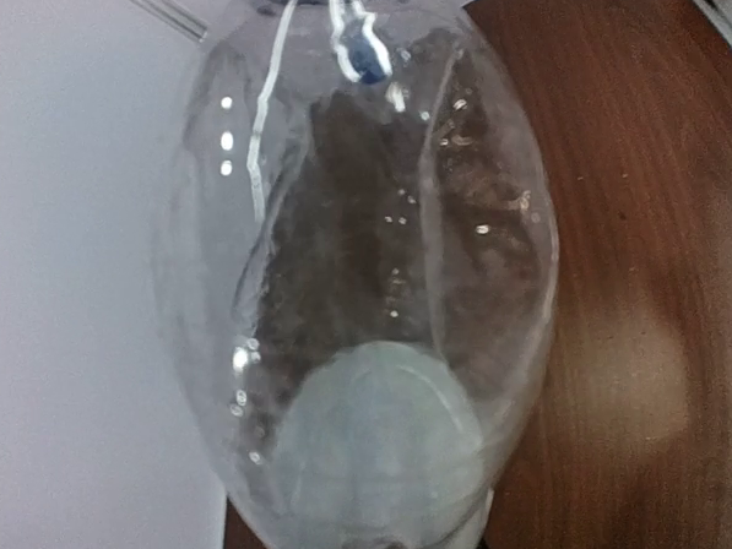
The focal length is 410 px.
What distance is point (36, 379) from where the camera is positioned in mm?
402

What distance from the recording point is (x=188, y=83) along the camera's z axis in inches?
26.46

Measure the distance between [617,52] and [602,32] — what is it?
0.044 meters

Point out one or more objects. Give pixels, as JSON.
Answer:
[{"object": "bottle", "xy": [362, 281]}]

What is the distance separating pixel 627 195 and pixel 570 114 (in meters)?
0.116

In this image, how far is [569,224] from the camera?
31.7cm

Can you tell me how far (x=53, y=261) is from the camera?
0.454 metres

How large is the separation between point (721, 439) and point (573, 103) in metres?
0.329

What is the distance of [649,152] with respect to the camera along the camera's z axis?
0.921 feet

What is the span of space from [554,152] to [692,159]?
13.3 cm

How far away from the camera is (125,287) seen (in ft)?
1.724

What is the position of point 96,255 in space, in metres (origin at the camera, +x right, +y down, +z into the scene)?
(-0.384, -0.028, 0.502)

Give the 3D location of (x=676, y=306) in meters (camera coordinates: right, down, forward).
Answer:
(0.216, 0.022, 0.231)

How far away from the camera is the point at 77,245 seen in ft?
1.591

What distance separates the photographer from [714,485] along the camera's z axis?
0.551 ft

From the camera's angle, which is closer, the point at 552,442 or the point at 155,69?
the point at 552,442

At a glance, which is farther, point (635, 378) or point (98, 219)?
point (98, 219)

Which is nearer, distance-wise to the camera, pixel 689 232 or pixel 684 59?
pixel 689 232
